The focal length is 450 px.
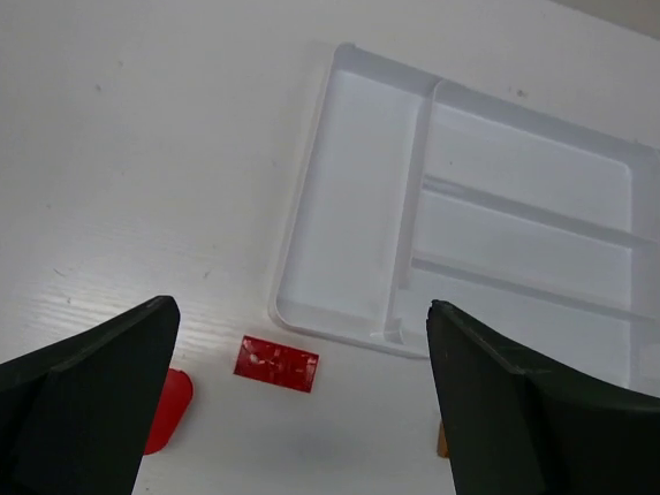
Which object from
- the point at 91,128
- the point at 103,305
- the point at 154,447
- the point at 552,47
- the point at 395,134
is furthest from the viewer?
the point at 552,47

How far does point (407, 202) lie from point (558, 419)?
1.252 ft

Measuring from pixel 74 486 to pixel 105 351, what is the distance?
0.027 meters

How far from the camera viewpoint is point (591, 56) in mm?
550

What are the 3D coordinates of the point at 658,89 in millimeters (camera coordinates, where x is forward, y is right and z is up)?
(564, 401, 193)

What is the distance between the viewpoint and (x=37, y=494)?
7.6cm

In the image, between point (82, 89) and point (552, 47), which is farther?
point (552, 47)

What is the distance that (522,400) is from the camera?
3.08 inches

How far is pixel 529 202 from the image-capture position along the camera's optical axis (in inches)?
18.72

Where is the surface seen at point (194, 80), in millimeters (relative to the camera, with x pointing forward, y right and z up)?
(420, -127, 156)

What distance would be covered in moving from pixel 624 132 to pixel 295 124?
0.389 metres

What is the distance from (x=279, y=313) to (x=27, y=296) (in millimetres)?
199

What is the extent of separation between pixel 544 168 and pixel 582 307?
15.1cm

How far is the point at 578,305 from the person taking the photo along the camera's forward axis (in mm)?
458

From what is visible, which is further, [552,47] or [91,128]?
[552,47]

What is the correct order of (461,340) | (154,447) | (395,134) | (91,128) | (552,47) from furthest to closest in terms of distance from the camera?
1. (552,47)
2. (395,134)
3. (91,128)
4. (154,447)
5. (461,340)

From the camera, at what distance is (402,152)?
17.86 inches

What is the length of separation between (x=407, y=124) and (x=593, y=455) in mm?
434

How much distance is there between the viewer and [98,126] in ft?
1.272

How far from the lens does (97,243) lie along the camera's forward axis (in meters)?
0.365

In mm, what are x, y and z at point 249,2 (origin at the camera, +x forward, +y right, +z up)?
(453, -81, 245)

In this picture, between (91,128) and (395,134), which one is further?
(395,134)

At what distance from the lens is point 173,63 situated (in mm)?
418
